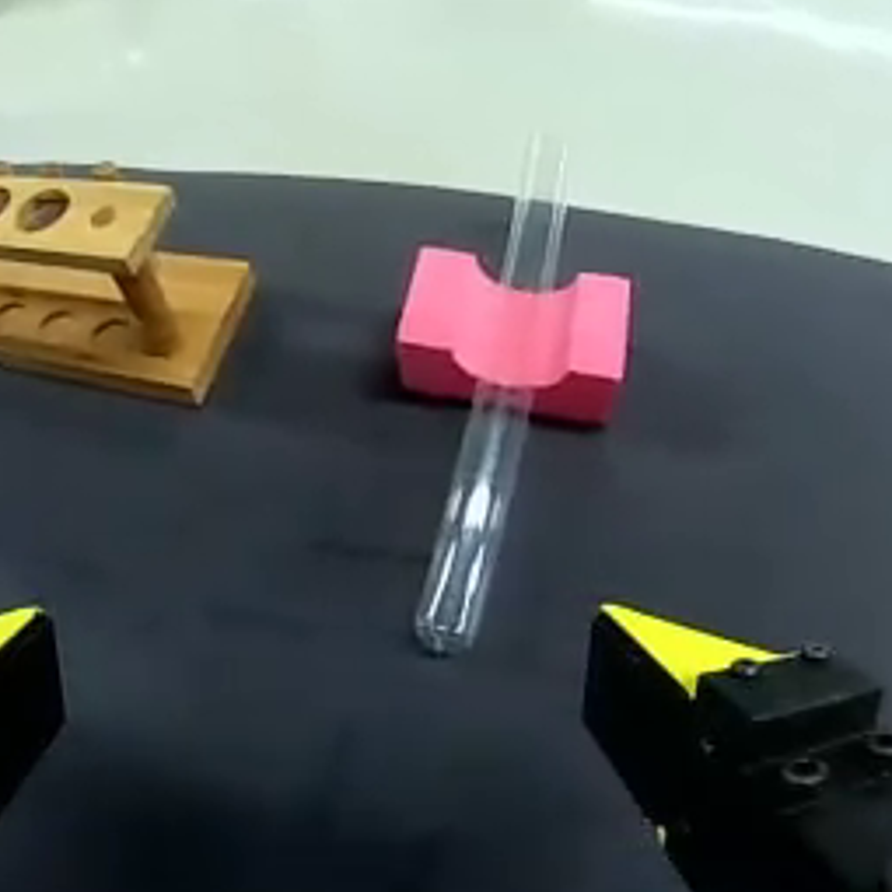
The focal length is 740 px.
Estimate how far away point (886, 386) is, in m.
0.254
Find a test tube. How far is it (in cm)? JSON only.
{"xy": [484, 473], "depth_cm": 24.7}
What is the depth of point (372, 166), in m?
1.614
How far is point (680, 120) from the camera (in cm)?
162.9
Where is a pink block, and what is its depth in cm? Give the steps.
Pixel: (470, 334)
Opposite edges: (400, 318), (628, 354)
Size in pixels = √((628 - 400)² + (354 - 318)²) = 231 px
Real size ≈ 8.0 cm
Distance from the camera = focal length × real size / size in pixels = 740 × 8.0 / 231 = 25.6 cm
